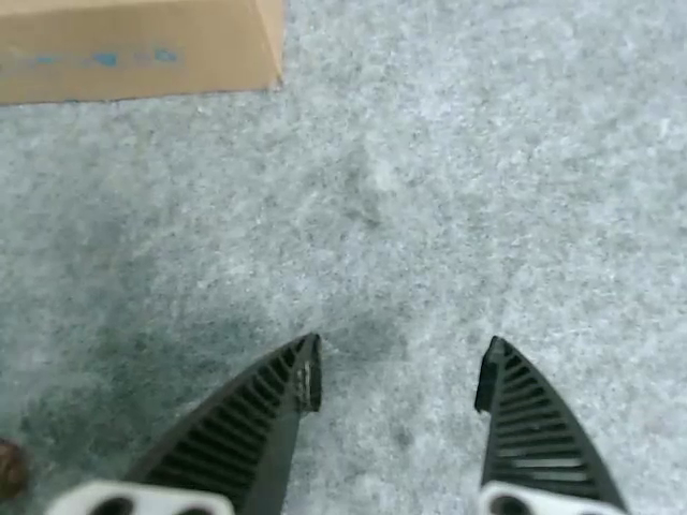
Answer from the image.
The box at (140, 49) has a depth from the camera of 7 inches.
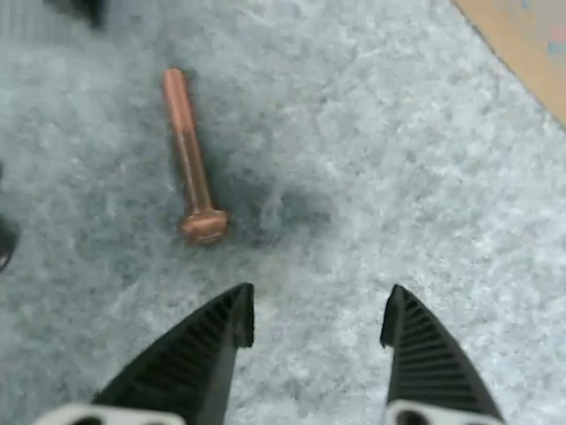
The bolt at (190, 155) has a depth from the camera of 6 inches.
